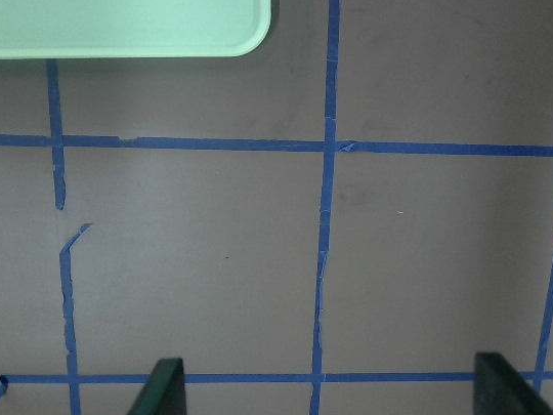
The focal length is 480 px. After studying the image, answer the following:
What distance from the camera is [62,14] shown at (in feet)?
1.296

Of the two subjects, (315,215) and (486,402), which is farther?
(315,215)

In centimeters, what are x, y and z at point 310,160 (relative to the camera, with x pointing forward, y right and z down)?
(43.4, 3.1, -4.3)

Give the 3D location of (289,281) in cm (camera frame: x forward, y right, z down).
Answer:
(46.2, 1.2, 7.1)

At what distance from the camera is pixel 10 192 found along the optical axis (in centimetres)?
43.3

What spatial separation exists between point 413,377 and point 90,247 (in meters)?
0.346

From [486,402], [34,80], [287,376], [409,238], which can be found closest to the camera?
[486,402]

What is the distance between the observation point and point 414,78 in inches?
16.45

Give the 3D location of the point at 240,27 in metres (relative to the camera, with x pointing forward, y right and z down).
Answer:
(0.400, -0.031, -0.153)

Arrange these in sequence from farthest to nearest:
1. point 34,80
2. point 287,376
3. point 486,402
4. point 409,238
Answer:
point 287,376 > point 409,238 > point 34,80 > point 486,402

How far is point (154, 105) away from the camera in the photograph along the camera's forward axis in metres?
0.418

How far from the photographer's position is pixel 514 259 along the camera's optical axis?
1.520ft

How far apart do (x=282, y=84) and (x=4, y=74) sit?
9.33 inches

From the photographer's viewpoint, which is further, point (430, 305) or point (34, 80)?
point (430, 305)

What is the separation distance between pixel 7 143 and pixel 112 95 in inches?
4.04

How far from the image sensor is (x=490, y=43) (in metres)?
0.412

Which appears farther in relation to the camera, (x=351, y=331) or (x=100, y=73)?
(x=351, y=331)

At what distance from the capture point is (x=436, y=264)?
0.462 meters

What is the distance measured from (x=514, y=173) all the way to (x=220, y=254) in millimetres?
288

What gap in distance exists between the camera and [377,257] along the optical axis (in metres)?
0.459

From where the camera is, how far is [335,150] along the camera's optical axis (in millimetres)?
432

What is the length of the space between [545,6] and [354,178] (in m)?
0.224

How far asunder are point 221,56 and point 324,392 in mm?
345
